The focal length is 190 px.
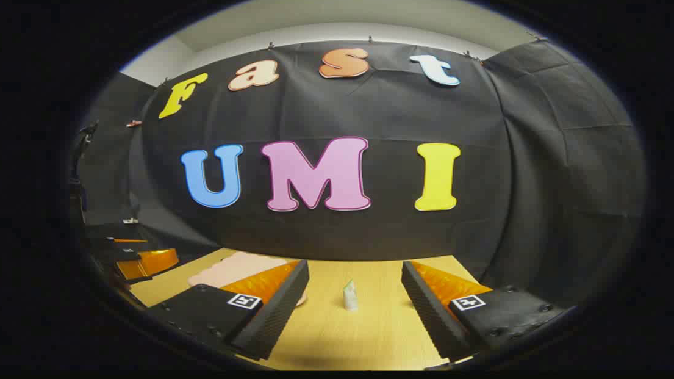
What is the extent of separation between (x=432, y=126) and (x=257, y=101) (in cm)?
66.7

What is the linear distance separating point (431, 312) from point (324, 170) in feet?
1.82

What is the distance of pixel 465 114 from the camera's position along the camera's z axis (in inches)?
20.11

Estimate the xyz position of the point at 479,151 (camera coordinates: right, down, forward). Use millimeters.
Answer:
(542, -178, 530)

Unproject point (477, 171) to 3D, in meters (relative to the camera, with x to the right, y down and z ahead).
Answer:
(0.531, -0.087, 0.547)

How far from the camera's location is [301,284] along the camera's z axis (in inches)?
4.64

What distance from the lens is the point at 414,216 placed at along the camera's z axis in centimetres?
60.7

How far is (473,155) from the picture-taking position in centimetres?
53.7

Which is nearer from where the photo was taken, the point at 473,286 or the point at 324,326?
the point at 473,286

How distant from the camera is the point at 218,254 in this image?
0.67 metres

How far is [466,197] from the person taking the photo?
1.875ft

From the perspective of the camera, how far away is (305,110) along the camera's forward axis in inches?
22.51

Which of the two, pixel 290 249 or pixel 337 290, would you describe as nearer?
pixel 337 290

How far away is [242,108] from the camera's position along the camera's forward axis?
596 mm

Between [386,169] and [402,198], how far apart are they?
0.415 ft

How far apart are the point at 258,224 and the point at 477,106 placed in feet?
3.44

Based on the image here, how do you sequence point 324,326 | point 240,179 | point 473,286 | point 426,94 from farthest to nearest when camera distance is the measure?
point 240,179, point 426,94, point 324,326, point 473,286
